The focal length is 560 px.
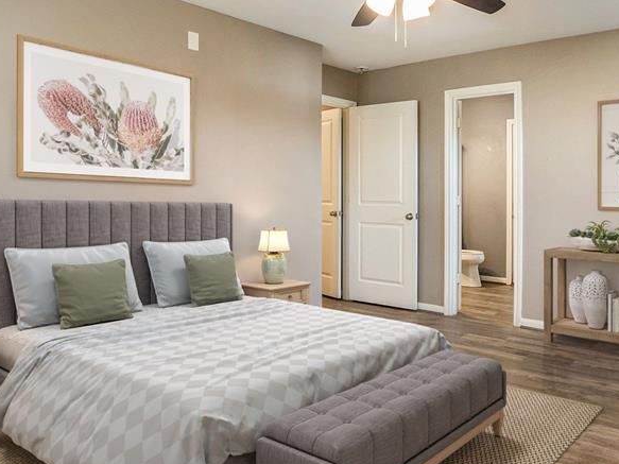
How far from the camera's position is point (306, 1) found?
13.3 ft

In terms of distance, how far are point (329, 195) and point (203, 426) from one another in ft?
16.0

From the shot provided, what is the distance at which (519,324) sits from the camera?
508 centimetres

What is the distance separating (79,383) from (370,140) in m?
4.43

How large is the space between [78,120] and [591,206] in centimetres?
401

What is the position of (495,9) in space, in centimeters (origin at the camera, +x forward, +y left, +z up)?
(295, -102, 122)

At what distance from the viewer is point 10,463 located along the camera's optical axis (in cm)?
270

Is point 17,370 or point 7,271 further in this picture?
point 7,271

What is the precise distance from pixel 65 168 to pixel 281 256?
5.59 feet

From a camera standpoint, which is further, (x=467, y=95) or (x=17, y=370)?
(x=467, y=95)

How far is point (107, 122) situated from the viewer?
3.85 m

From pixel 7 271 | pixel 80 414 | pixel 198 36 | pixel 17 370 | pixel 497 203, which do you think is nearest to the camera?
pixel 80 414

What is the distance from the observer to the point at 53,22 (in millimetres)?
3585

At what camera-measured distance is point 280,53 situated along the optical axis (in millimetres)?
4873

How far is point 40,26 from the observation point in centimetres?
353

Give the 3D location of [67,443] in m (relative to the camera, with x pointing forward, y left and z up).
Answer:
(2.29, 0.91, -0.81)

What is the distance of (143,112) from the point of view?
4.01 meters

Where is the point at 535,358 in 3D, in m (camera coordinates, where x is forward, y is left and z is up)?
(4.12, -1.73, -0.97)

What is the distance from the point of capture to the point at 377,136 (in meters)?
6.12

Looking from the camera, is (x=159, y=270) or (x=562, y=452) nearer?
(x=562, y=452)

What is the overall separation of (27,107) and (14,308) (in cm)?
117

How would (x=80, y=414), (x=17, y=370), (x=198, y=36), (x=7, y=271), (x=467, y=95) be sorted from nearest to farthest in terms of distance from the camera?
(x=80, y=414), (x=17, y=370), (x=7, y=271), (x=198, y=36), (x=467, y=95)

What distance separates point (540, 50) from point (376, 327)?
11.0 ft
